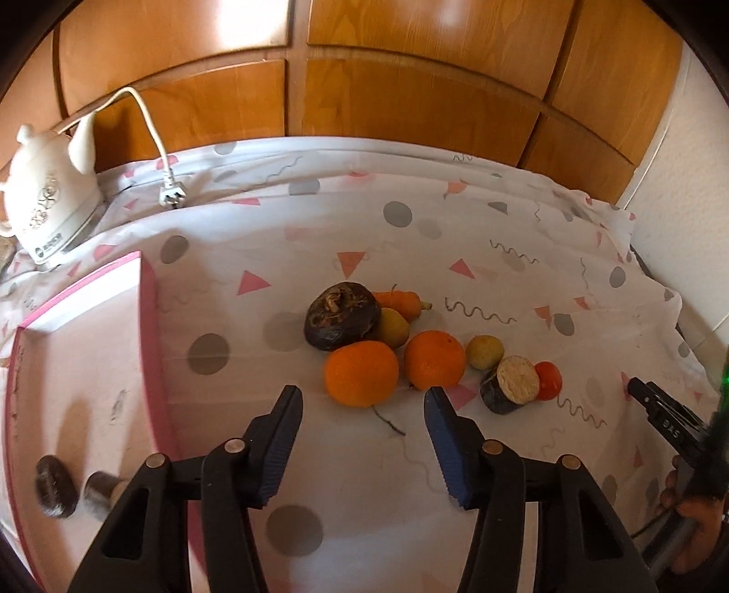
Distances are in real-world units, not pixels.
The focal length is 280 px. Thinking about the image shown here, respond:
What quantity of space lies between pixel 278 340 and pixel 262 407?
0.046 metres

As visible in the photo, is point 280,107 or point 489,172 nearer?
point 280,107

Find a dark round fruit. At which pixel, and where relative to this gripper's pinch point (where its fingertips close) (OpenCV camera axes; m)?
(342, 316), offset (-0.011, -0.036, 0.028)

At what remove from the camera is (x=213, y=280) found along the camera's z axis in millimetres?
195

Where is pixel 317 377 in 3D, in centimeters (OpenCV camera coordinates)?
(-2.7, 3.7, 16.7)

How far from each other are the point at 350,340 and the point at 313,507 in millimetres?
97

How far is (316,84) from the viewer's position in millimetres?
259

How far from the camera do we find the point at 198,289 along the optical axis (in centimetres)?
18.9

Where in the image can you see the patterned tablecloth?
(456,219)

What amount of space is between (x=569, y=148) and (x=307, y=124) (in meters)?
0.465

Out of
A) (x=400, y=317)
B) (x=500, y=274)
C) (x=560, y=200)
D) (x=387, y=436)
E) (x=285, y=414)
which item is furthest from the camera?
(x=560, y=200)

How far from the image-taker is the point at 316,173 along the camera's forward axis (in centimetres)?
29.2

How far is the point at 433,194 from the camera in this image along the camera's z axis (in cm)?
27.5

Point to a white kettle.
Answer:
(46, 196)

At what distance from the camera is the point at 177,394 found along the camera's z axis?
14.2 cm

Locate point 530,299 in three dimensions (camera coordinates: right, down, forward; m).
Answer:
(0.165, -0.018, 0.239)

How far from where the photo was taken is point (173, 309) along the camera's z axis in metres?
0.175

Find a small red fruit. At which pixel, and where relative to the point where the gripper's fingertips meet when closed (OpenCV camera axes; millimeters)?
(548,380), offset (133, 10, 34)

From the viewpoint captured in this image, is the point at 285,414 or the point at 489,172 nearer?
the point at 285,414

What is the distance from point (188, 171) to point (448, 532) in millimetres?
456

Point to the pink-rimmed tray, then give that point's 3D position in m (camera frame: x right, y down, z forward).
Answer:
[148,315], at (-0.146, -0.002, 0.151)

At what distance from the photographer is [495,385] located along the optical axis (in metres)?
0.159
